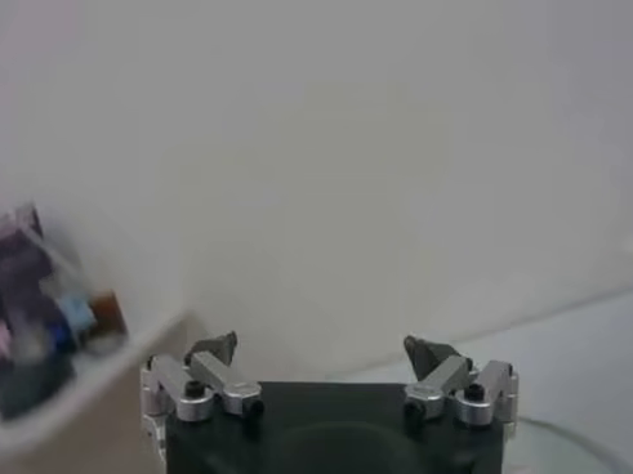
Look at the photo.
The point at (480, 117) from the point at (491, 178), distance, in millimetres? Just the number.
=> 85
Let me check the distance from the point at (457, 138) to the point at (62, 442). Use millimetres. Just the number.
=> 717
Not the pixel distance, the real one: how far is the point at (521, 229) from the point at (371, 296), in millimetres? Just the number.
=> 236
From this vantage point, how far off is the point at (457, 138), in millimetres? Just the number.
=> 598
Along the optical axis, what's the offset from the point at (491, 178) to the point at (168, 259), in millimetres? Just the number.
=> 118
